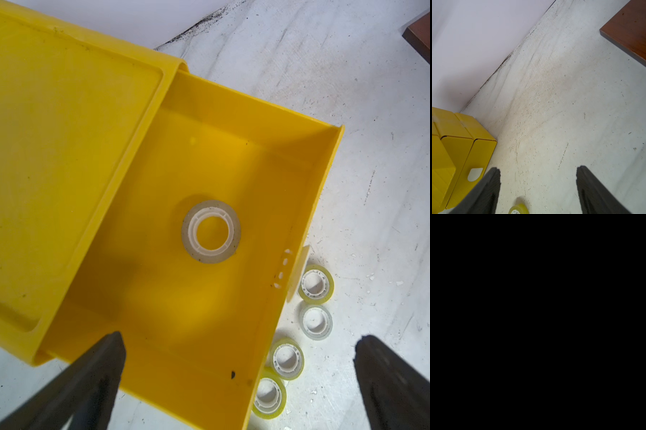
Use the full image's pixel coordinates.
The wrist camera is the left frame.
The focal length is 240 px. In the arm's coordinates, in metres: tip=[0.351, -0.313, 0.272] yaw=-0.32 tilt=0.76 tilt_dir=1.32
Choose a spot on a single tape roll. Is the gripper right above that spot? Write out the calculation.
Single tape roll: pixel (211, 232)
Spot straight below the gripper: (250, 318)
Gap right in the picture: about -0.032 m
Gap up in the picture: about 0.063 m
Picture right, in the arm's axes = (cos(yaw), sin(yaw)) = (cos(-0.32), sin(-0.32)) = (0.949, -0.315)
Picture up, in the arm's axes = (-sin(yaw), cos(yaw)) = (0.315, 0.949)
Move = gap right * picture right + gap up * picture up = -0.032 * (0.949, -0.315) + 0.063 * (0.315, 0.949) = (-0.011, 0.070) m
New position = tip + move = (0.351, -0.313) + (-0.011, 0.070) = (0.340, -0.243) m
Distance to move = sqrt((-0.011)^2 + 0.070^2) = 0.071 m
Lined up (within 0.02 m)? 0.071 >= 0.02, so no
